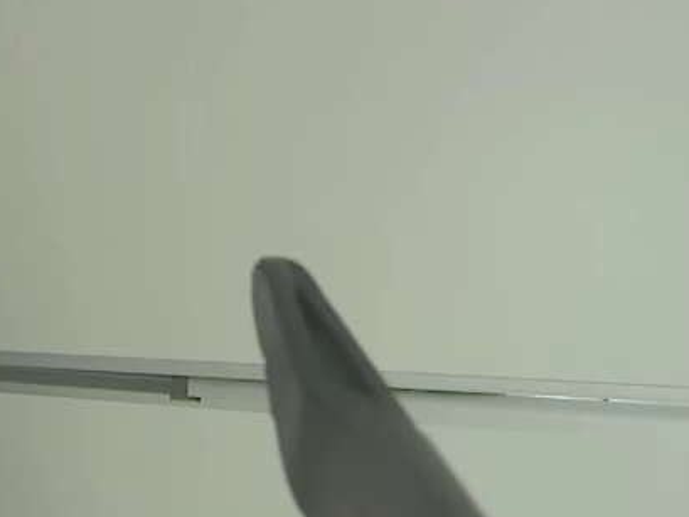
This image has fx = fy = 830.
What distance separates the spot at pixel [68, 469] from the camera? Tell me briefly.
About 100.8 cm from the camera.
Range to the spot at pixel [592, 347]? Tell me briefly.
94.3 cm, roughly.
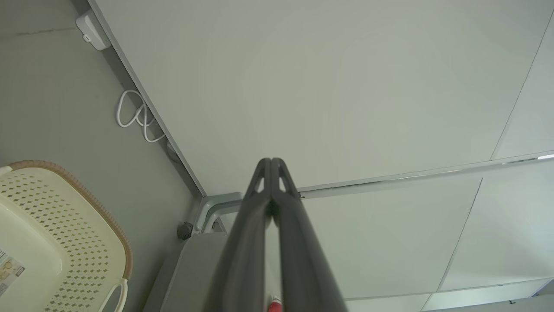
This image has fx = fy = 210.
What distance separates the spot at pixel [197, 74] from the camera? Tell me briefly.
About 62.8 cm from the camera.
Range to the spot at pixel [447, 76]? Tell me briefly.
62.8 cm, roughly.
